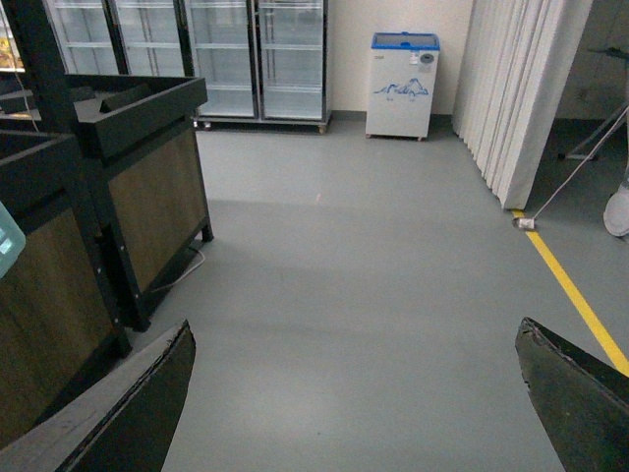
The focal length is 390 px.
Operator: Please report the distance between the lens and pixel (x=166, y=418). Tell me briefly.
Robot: Somewhere near 0.085 m.
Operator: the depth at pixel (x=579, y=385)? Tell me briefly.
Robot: About 0.078 m.
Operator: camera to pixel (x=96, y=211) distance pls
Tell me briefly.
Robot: About 1.079 m from the camera.
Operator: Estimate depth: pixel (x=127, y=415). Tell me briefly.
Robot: Roughly 0.071 m.
